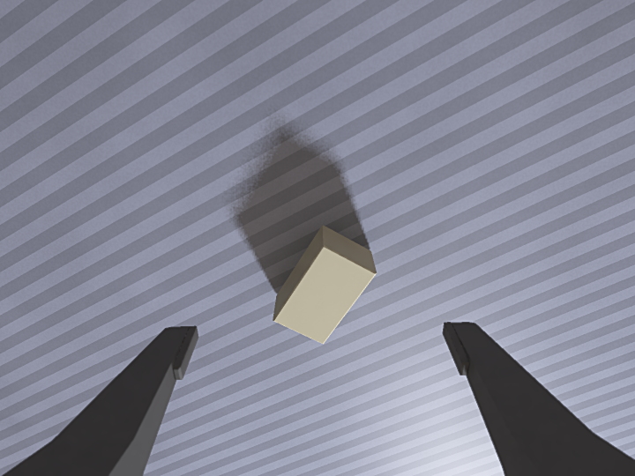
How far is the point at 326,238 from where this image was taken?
0.15 metres

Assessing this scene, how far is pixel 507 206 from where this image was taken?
15.8 cm

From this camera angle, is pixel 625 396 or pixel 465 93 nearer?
pixel 465 93

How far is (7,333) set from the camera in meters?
0.18

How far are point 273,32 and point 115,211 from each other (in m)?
0.09

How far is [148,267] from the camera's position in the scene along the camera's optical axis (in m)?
0.17

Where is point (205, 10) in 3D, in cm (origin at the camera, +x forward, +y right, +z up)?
(13.0, -3.4, 7.0)

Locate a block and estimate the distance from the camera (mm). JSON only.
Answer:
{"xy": [324, 285], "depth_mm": 152}

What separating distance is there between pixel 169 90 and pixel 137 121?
0.02 m

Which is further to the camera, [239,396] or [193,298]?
[239,396]

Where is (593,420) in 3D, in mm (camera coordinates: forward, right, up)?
(207, 135, -89)

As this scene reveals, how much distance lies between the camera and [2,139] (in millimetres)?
146

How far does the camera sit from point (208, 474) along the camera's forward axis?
22.3 cm

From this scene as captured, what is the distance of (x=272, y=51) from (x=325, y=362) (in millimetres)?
130

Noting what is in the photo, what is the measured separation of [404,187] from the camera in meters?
0.15

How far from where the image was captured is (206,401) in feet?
0.66

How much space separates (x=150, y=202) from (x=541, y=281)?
0.16 meters

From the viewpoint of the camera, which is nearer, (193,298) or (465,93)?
(465,93)
